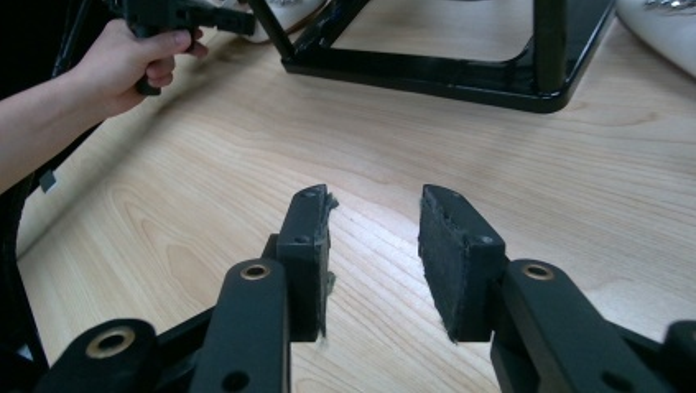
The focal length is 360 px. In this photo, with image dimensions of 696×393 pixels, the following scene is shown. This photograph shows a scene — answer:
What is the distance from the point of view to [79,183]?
1.434 ft

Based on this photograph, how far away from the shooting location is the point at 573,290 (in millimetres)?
66

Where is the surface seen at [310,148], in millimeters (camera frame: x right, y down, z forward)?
(-31, -39, 294)

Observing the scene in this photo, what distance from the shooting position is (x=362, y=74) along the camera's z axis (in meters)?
0.30

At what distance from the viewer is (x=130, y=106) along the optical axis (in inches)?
16.18

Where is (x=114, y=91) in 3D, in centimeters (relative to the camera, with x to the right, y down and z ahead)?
(-25.3, -11.4, 38.2)

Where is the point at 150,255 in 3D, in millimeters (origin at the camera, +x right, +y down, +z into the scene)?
(-170, 51, 306)

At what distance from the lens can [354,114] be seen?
29.5 centimetres

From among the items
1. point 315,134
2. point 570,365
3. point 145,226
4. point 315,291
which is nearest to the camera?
point 570,365

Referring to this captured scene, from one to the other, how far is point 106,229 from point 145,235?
68mm

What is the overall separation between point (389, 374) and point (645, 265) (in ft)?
0.42

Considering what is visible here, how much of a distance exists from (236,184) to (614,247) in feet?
0.87

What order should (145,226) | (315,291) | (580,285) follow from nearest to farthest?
(315,291) < (580,285) < (145,226)

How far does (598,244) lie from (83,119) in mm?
476

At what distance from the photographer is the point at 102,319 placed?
0.943ft

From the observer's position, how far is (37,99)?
36.0 centimetres

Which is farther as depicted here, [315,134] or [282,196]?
[315,134]

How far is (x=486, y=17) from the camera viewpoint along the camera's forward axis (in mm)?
294

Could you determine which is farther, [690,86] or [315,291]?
[690,86]

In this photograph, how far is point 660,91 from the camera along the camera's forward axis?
199 mm

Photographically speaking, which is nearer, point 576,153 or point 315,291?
point 315,291

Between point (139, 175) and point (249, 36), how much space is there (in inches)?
8.05

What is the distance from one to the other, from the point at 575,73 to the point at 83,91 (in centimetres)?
44.5
